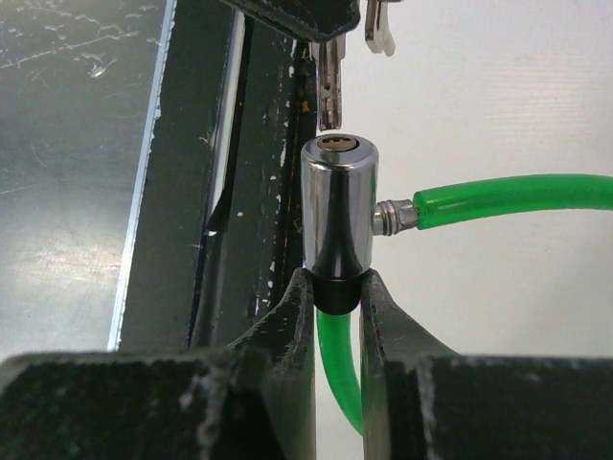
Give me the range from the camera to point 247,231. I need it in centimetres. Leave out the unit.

32.7

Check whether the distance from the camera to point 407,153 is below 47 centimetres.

yes

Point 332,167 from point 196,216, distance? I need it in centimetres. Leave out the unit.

25.0

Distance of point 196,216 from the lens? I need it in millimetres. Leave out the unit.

336

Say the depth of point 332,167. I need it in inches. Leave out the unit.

4.1

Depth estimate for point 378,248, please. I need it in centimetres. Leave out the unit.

30.2

